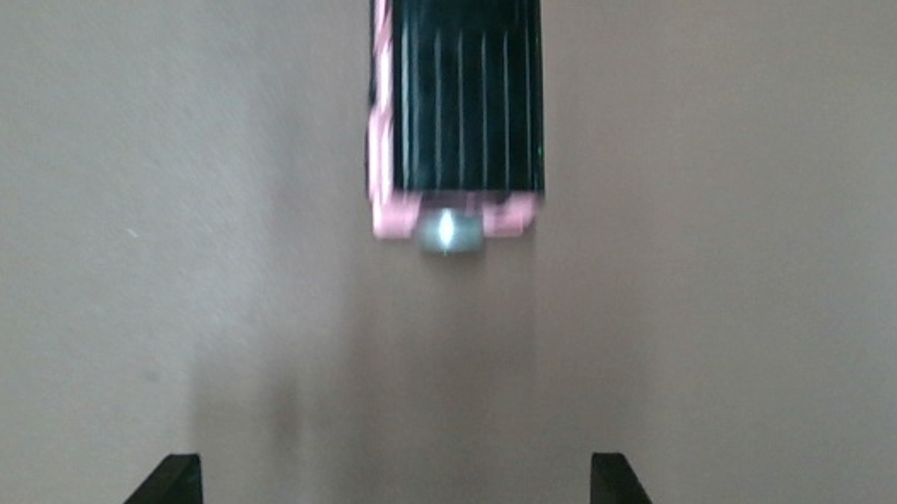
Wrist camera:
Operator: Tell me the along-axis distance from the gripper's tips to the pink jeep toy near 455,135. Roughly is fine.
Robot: 2 centimeters
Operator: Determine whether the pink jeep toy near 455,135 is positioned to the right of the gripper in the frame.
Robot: Yes
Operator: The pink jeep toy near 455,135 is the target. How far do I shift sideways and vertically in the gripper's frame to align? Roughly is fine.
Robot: Right 1 centimeter; up 8 centimeters
